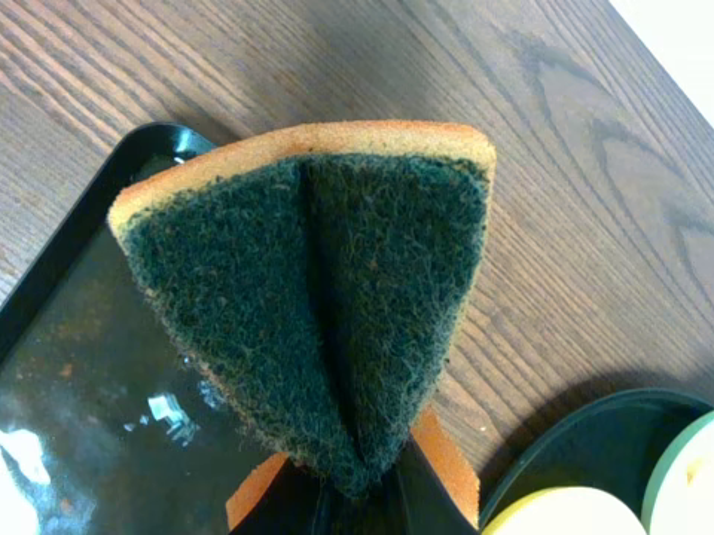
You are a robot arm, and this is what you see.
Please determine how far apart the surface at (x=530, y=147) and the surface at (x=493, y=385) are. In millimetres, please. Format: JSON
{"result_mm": 180}
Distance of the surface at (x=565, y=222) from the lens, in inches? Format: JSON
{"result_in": 14.8}
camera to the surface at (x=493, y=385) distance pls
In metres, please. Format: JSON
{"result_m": 0.347}
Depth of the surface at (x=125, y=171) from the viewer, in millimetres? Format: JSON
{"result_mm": 247}
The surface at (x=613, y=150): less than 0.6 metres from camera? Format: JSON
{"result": true}
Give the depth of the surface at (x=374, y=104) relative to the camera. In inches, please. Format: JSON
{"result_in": 12.6}
